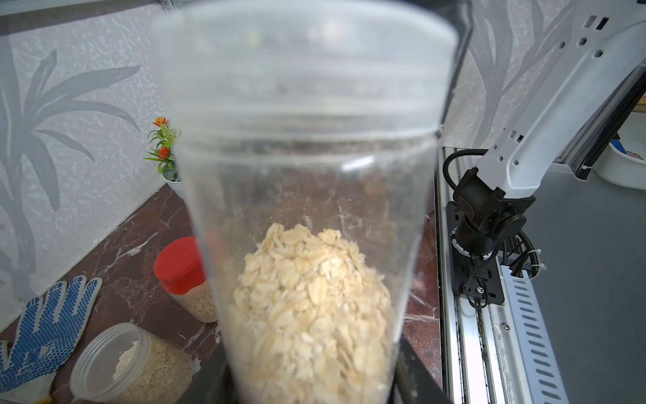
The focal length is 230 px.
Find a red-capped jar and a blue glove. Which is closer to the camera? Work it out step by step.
Red-capped jar: pixel (178, 263), depth ≈ 29.9 cm
Blue glove: pixel (59, 333), depth ≈ 37.7 cm
Compare the depths: 29.9 < 37.7
Closer to the camera: red-capped jar
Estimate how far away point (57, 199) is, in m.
0.46
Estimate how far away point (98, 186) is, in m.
0.53
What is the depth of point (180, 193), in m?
0.47
